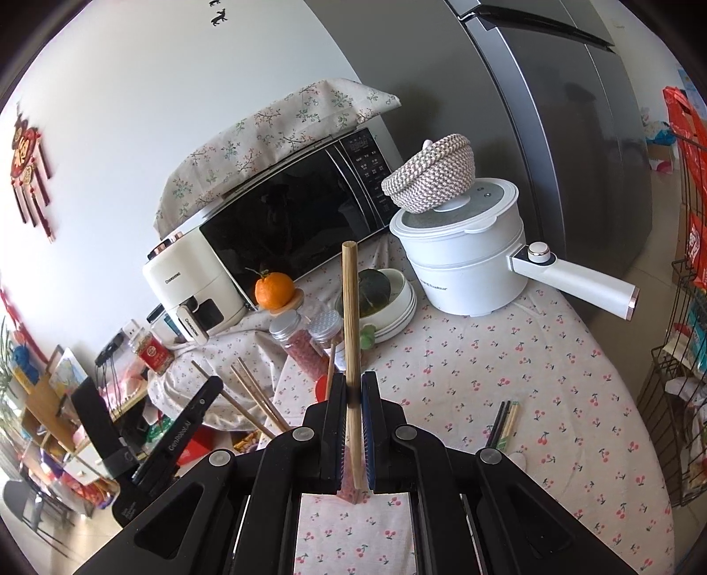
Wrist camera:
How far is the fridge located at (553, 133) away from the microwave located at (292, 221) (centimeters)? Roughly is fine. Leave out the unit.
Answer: 57
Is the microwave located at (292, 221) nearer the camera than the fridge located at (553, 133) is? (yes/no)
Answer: No
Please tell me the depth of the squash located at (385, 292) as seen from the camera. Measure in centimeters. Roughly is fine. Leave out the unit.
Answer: 50
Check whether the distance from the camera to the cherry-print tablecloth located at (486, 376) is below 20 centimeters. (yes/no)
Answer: No
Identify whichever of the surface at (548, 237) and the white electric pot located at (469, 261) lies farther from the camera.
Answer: surface at (548, 237)
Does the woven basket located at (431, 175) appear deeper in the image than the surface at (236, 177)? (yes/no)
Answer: No
